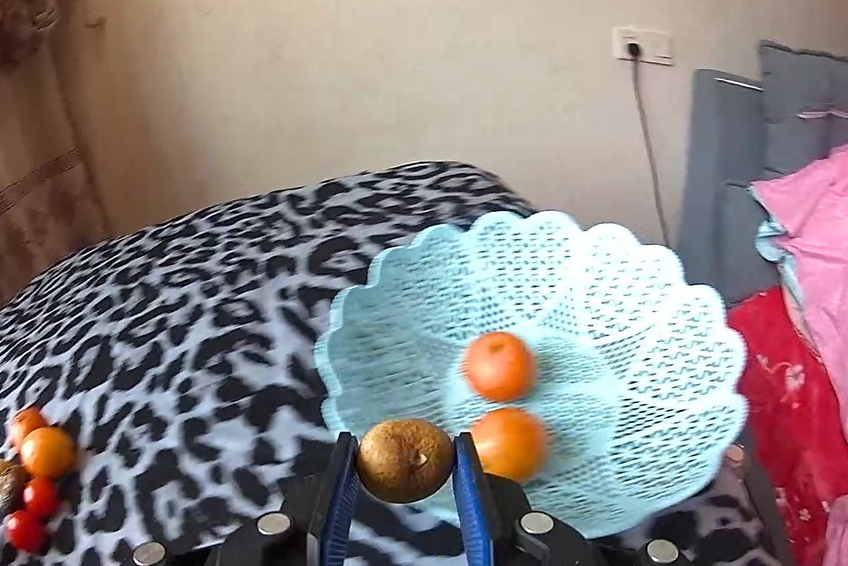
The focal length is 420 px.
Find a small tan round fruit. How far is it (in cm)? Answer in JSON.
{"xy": [404, 459], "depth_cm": 11.0}
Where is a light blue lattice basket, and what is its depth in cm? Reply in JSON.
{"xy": [641, 360], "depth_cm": 22.2}
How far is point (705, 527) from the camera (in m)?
0.15
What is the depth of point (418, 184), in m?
0.47
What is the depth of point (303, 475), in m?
0.21
